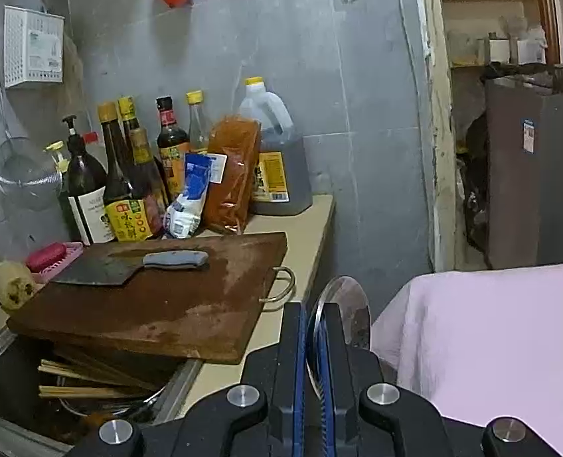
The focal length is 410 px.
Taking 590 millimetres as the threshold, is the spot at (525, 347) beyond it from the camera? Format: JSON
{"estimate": false}

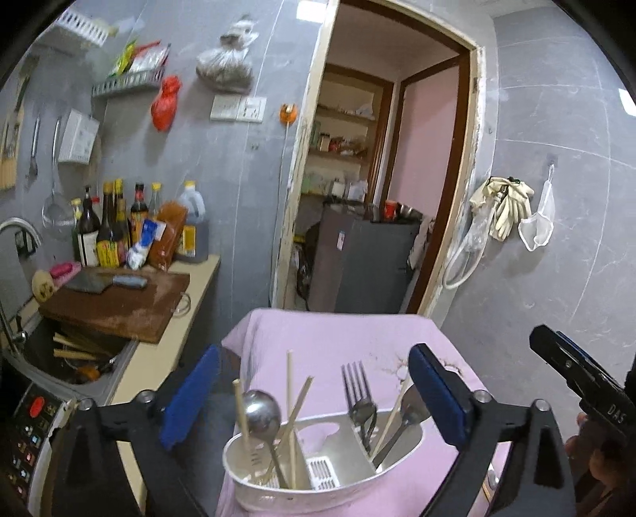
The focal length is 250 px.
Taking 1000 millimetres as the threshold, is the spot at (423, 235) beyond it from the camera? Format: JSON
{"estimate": true}

